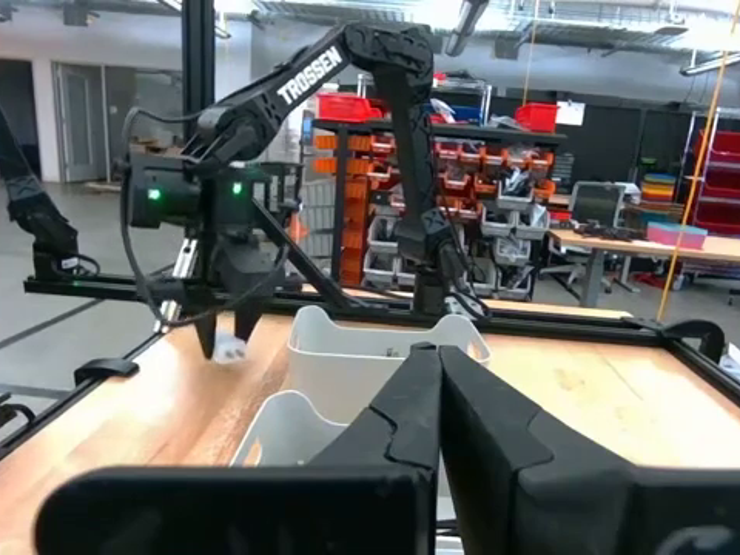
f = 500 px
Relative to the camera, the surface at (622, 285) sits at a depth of 363 cm.
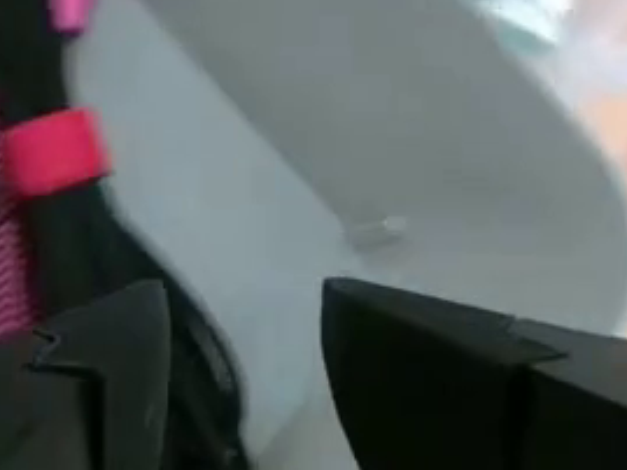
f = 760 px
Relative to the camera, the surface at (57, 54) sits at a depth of 15 cm.
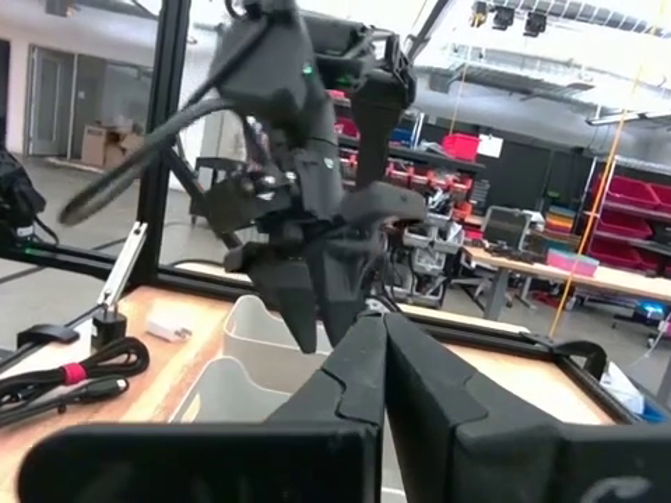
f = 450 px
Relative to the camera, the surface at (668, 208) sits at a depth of 355 cm.
